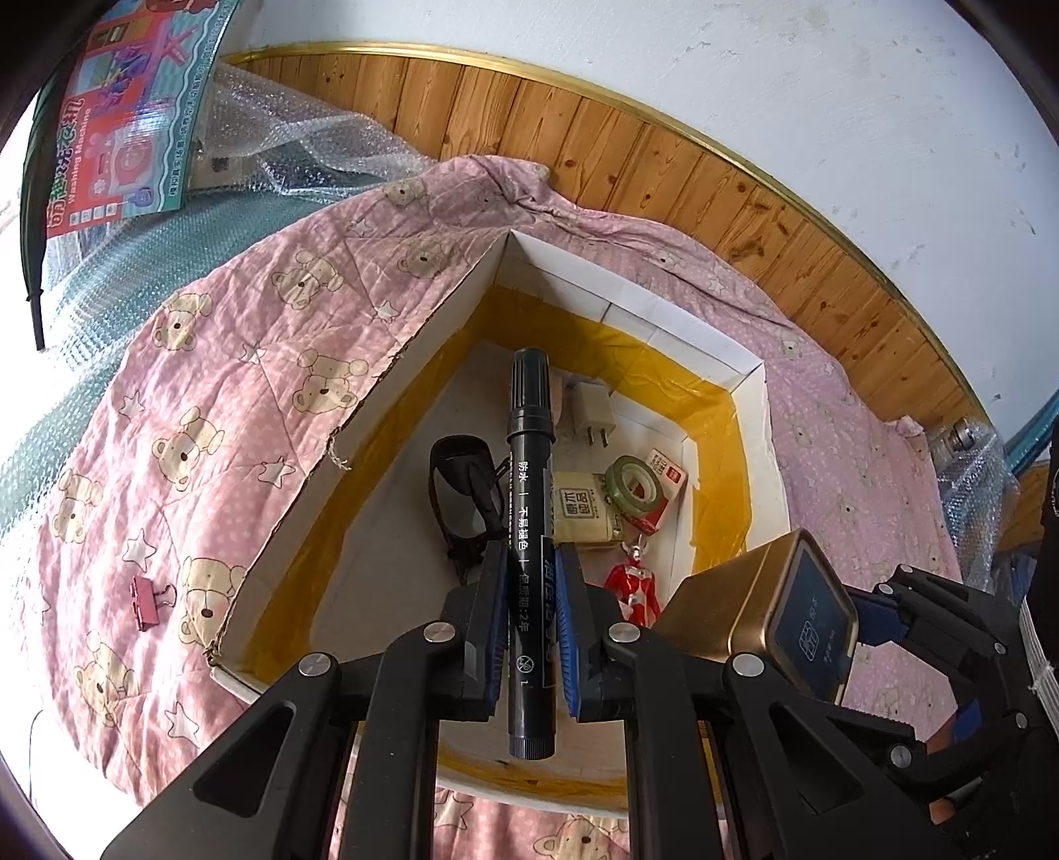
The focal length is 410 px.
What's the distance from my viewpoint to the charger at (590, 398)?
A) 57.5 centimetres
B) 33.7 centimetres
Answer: B) 33.7 centimetres
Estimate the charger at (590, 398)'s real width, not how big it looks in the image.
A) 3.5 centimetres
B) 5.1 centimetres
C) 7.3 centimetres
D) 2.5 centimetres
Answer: A) 3.5 centimetres
